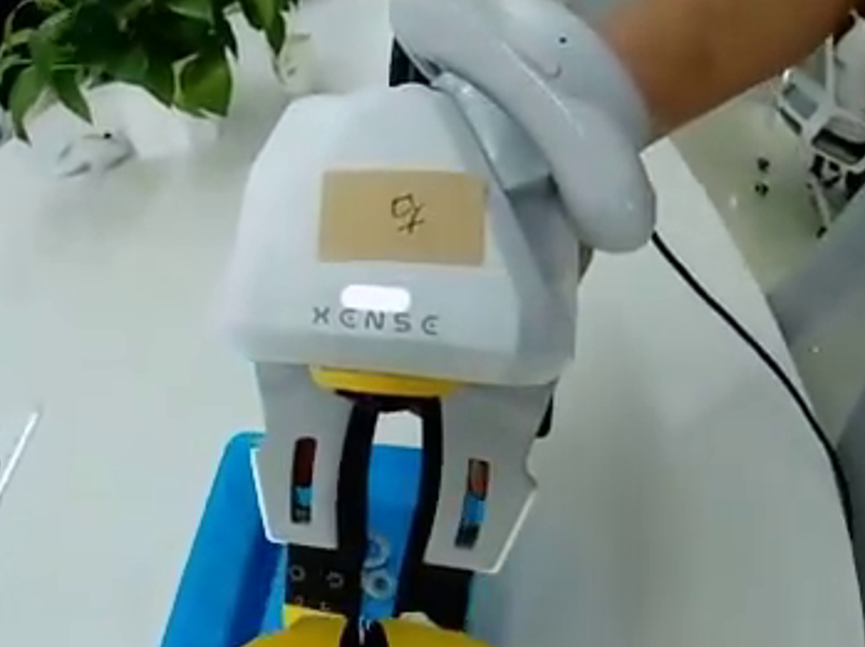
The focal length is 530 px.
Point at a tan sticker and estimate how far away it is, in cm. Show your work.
Position in the image: (425, 219)
Opposite edges: (320, 216), (484, 216)
Span in pixels = 484 − 320 = 164 px
Physical span ≈ 2.5 cm
Distance from the camera = focal length × physical span / span in pixels = 530 × 2.5 / 164 = 8.1 cm
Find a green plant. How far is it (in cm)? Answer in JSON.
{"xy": [137, 8], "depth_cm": 37.3}
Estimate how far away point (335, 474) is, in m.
0.15
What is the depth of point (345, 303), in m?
0.08
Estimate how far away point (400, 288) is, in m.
0.08
